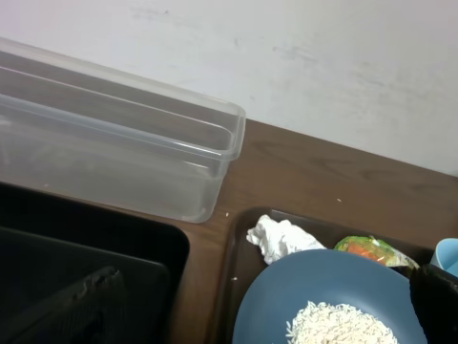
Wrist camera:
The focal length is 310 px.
[request] If this photo were flipped top-to-bottom, on which side of centre would the black tray at (28, 216) be: right or left?
[reply] left
[request] If the blue plate at (328, 276) were slid sideways to the nearer side edge of the photo, which edge would it reach, right or left?
[reply] right
